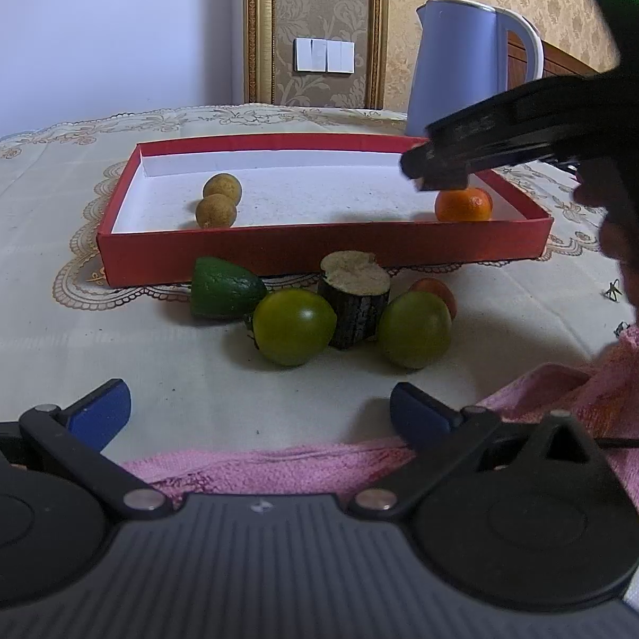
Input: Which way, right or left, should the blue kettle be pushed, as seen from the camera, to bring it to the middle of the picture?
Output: left
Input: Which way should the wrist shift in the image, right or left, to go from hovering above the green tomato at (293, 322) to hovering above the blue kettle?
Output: right
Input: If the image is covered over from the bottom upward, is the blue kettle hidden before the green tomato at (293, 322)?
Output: no
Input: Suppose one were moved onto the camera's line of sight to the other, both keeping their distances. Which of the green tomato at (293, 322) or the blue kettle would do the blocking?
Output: the green tomato
